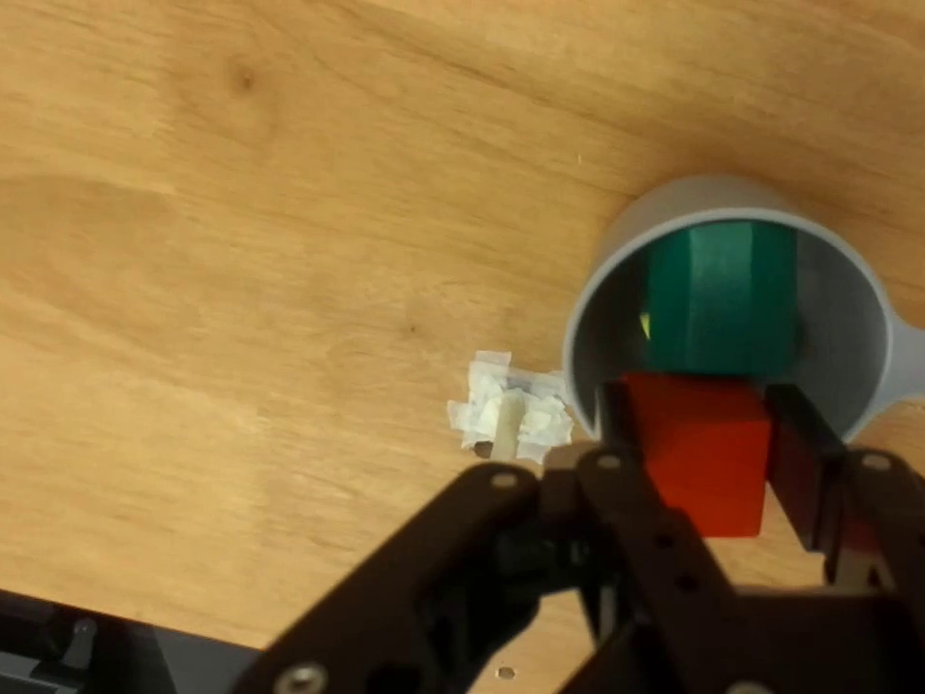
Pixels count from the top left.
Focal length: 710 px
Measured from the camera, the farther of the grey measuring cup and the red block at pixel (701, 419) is the grey measuring cup.
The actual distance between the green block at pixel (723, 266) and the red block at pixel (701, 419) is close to 3.7 centimeters.
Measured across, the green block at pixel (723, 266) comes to 3.6 centimeters.
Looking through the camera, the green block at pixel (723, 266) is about 16.6 centimeters away.
